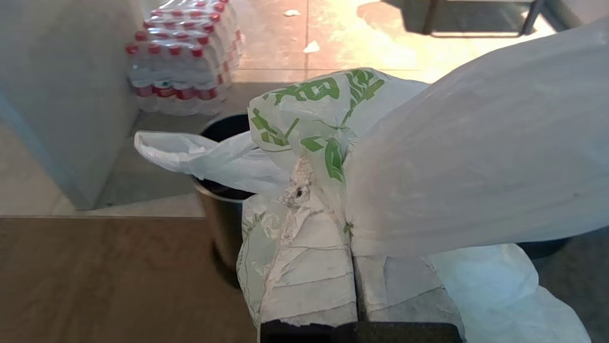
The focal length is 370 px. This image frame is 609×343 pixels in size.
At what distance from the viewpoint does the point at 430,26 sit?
141.2 cm

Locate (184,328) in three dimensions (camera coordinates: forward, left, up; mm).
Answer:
(719, 234, -307)

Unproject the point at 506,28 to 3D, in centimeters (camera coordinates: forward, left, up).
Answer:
(147.7, -82.5, 58.3)

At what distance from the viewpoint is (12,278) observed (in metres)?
0.786

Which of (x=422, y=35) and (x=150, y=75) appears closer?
(x=150, y=75)

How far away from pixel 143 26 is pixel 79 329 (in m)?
0.816

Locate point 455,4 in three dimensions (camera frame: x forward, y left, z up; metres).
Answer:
(1.616, -0.671, 0.741)

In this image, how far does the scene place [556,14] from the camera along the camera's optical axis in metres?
1.494

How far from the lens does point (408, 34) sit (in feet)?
4.735

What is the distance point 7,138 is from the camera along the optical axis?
1.080 m

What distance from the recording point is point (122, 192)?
0.937 metres

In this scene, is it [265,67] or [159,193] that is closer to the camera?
[159,193]

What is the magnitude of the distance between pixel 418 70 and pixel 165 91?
2.747 feet

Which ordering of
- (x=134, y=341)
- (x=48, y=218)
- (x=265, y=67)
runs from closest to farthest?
(x=134, y=341) < (x=48, y=218) < (x=265, y=67)

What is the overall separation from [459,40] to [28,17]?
135.2 centimetres

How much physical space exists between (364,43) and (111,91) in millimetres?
894

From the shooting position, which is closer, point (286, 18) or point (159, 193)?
point (159, 193)

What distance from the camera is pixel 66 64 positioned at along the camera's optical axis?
78.6 centimetres

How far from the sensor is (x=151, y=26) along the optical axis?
106.4 cm

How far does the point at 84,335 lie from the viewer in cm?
71.0

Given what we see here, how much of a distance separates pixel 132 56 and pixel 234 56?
1.134 feet

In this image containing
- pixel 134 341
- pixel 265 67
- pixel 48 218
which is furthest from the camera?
pixel 265 67

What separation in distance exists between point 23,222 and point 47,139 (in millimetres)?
278
